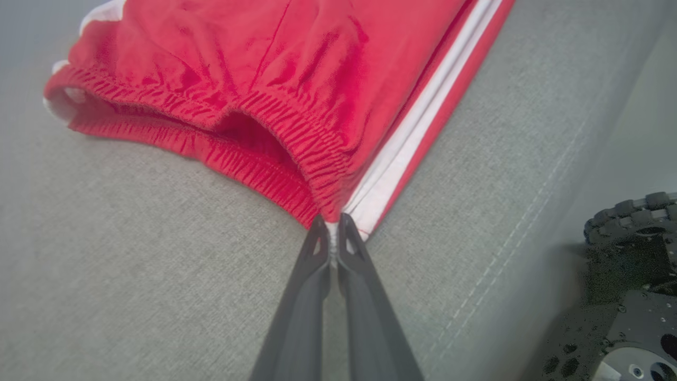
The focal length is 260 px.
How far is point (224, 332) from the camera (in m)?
0.109
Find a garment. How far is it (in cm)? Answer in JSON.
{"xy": [278, 96], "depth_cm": 11.5}
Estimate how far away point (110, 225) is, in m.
0.127
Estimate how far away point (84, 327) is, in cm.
10.9
